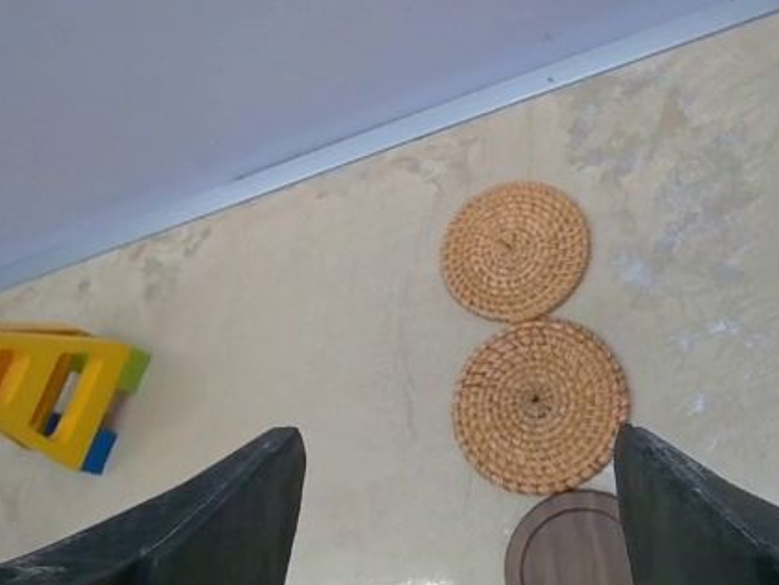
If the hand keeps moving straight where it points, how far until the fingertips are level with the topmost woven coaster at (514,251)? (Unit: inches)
Still 10.8in.

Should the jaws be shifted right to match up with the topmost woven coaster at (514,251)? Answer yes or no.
yes

